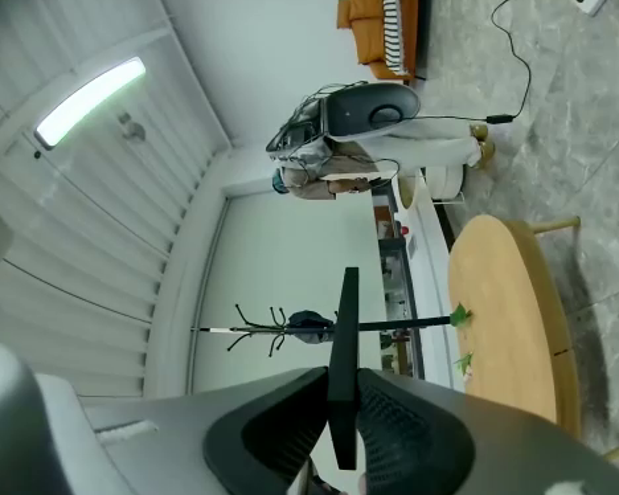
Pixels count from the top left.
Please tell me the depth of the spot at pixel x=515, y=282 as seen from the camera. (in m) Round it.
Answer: Approximately 0.4 m.
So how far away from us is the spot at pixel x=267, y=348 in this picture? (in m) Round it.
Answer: Approximately 1.6 m.
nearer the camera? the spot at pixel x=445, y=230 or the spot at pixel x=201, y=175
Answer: The spot at pixel x=445, y=230.
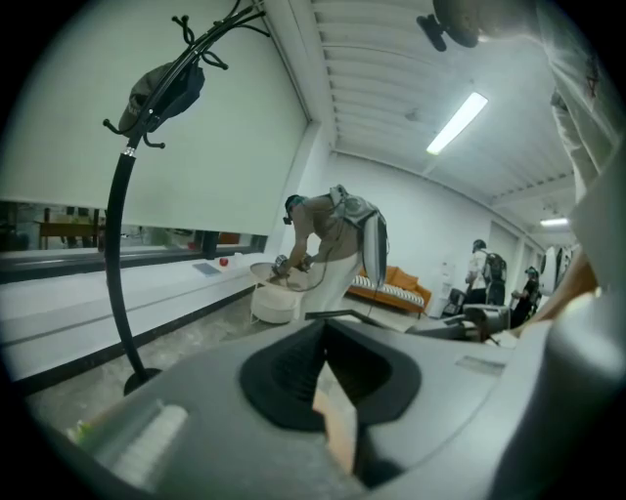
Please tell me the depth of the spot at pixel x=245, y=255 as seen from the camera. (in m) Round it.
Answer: Approximately 1.7 m.
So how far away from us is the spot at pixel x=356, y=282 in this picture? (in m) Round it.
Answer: Approximately 2.3 m.
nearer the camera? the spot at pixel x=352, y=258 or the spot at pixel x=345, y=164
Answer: The spot at pixel x=352, y=258.
